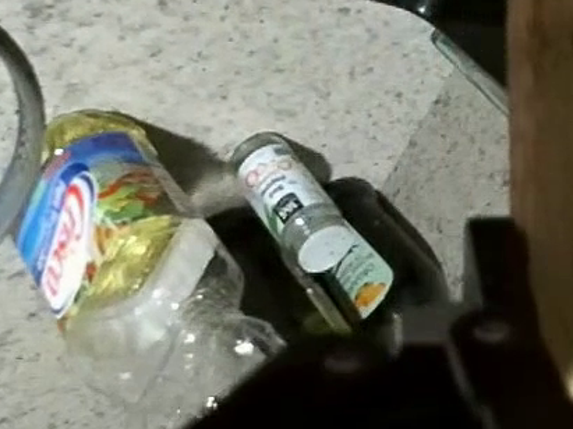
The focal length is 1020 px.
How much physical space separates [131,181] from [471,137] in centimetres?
28.7

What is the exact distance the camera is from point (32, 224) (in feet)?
2.037

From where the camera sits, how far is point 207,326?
0.536 m

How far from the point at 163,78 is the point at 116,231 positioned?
127 mm

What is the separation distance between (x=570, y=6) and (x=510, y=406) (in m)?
0.095

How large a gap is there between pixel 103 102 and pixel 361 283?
0.225 m

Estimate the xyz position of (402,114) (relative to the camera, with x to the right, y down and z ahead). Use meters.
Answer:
(0.090, -0.077, 0.786)

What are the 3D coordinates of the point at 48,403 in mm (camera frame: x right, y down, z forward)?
(-178, 143, 808)

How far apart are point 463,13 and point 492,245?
497mm

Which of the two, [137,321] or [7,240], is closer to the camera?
[137,321]

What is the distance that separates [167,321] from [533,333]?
428mm

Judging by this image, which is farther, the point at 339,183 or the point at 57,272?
the point at 339,183

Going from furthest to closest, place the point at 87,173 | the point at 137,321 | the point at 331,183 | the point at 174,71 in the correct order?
the point at 331,183, the point at 174,71, the point at 87,173, the point at 137,321

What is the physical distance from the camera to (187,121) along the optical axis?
68.4cm

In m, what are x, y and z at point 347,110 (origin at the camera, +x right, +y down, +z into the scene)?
(0.046, -0.077, 0.751)

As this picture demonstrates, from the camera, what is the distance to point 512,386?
4.38 inches

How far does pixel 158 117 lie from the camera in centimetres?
66.8

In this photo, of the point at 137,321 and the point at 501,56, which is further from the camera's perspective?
the point at 501,56

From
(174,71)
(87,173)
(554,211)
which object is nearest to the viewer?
(554,211)

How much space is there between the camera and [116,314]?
1.832 feet

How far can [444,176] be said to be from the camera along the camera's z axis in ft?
2.568

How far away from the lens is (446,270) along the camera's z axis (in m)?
0.768

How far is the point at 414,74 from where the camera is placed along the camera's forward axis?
2.499 feet
